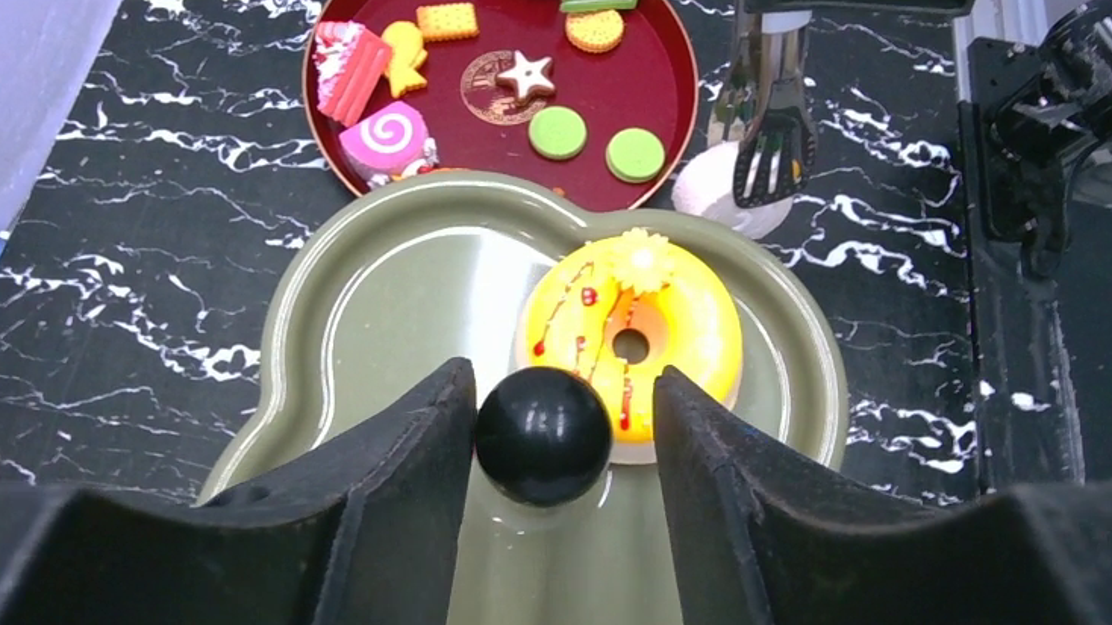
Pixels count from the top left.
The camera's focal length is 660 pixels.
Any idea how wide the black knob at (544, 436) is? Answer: The black knob at (544, 436) is roughly 1.1 inches across.
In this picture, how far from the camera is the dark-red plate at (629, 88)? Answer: The dark-red plate at (629, 88) has a depth from the camera of 21.0 inches.
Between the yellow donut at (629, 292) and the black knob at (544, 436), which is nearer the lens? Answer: In the comparison between the black knob at (544, 436) and the yellow donut at (629, 292), the closer to the camera is the black knob.
